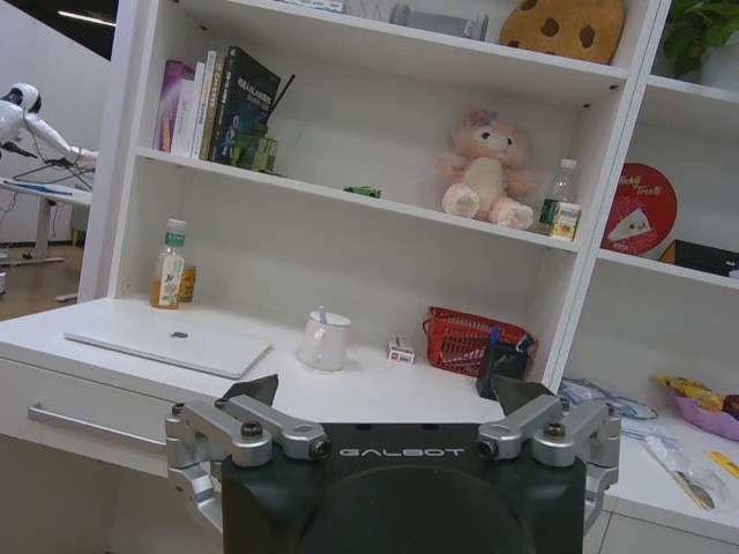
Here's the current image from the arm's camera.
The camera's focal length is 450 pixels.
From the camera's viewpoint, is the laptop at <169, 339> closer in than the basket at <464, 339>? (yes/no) yes
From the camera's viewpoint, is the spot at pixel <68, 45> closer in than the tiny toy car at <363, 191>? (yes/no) no
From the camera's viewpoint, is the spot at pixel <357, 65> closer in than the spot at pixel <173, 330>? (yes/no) no
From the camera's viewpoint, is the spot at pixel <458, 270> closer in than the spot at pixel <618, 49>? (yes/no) no
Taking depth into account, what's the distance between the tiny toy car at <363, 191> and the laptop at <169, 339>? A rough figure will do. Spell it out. four hundred ninety-seven millimetres
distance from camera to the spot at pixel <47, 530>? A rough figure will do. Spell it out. one thousand seventy millimetres
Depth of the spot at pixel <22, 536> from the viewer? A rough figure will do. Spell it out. one thousand twenty-two millimetres
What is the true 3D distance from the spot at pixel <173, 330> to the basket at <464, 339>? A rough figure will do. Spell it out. six hundred nine millimetres
